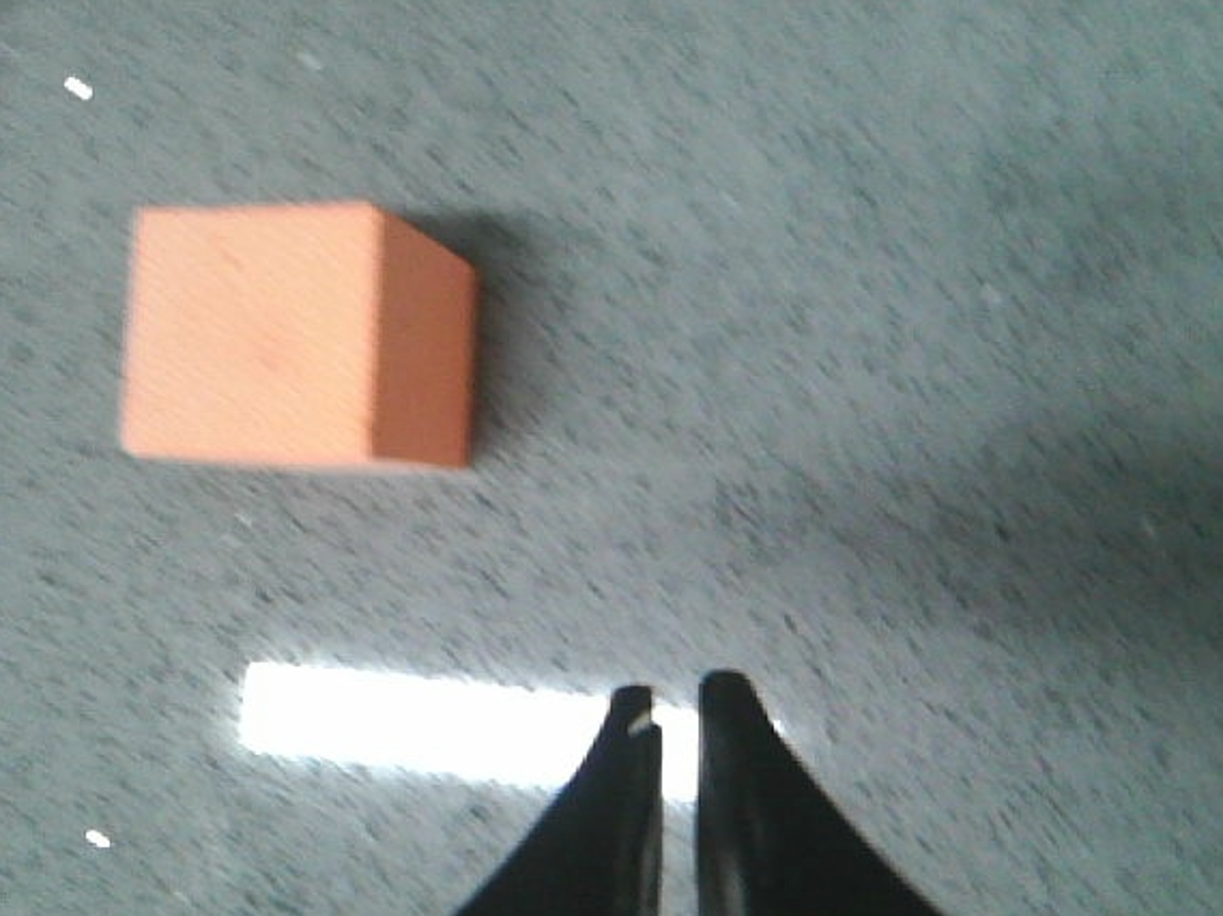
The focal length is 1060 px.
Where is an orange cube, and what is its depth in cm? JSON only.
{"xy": [301, 336], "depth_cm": 24.2}
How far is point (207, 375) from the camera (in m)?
0.245
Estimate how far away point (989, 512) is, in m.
0.274
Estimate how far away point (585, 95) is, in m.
0.299
